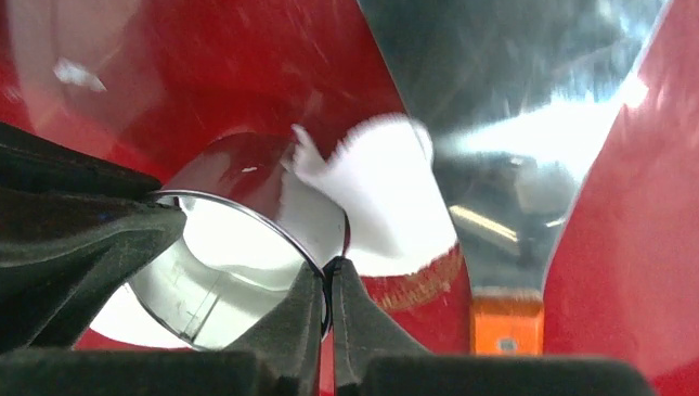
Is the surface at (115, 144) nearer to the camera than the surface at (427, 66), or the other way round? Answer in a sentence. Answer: Pretty sure it's the surface at (427, 66).
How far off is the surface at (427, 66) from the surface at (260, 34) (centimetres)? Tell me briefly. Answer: Straight line: 4.5 centimeters.
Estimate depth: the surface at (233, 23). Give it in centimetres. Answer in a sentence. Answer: I'd say 12.4 centimeters.
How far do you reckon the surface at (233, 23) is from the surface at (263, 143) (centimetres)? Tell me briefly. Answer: approx 3.5 centimeters
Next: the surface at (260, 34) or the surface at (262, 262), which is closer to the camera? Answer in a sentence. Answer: It's the surface at (260, 34).
